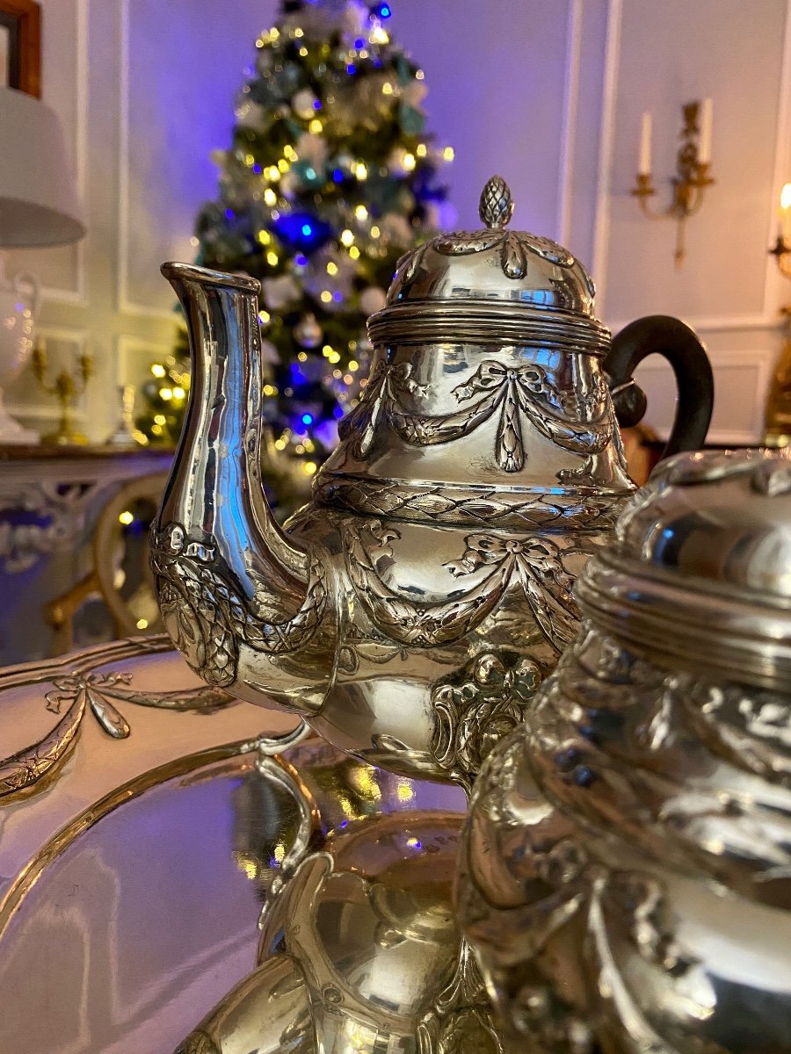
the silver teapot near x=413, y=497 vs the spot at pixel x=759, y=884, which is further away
the silver teapot near x=413, y=497
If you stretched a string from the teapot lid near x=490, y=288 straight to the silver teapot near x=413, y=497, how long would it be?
7.5 cm
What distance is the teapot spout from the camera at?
33.5 cm
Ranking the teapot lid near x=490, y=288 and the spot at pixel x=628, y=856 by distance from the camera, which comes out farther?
the teapot lid near x=490, y=288
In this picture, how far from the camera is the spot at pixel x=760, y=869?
20.6 cm
